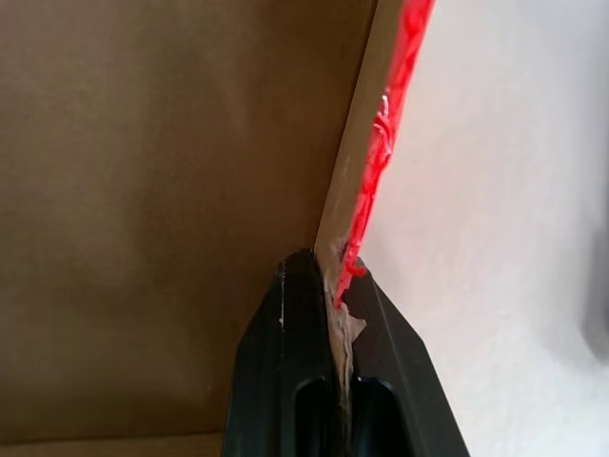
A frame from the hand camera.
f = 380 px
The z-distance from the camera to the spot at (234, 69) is 3.6 inches.
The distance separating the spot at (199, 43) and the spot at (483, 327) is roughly 4.5 inches.
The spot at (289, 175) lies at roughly 3.9 inches from the camera.
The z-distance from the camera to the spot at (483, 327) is 4.6 inches.
